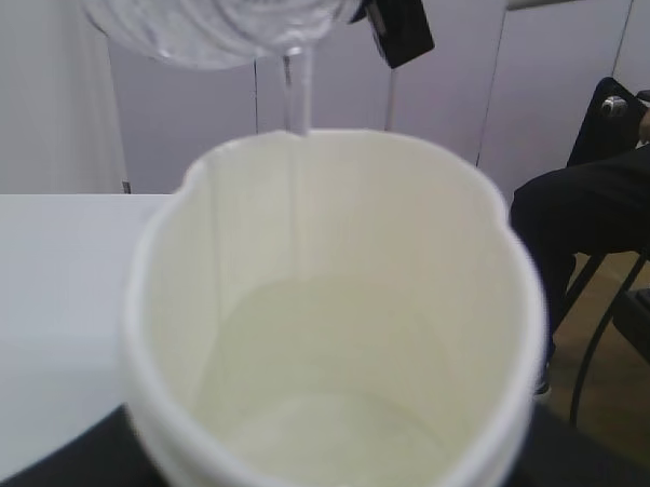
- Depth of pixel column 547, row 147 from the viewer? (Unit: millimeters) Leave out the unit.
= 1828
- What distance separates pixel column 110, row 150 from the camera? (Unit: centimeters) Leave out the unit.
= 138.0
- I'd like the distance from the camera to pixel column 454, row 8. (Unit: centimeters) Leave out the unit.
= 152.0
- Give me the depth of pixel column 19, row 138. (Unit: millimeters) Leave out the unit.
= 959
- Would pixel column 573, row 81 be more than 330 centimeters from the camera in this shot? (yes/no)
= no
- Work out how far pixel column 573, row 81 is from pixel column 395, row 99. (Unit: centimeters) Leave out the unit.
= 60.7
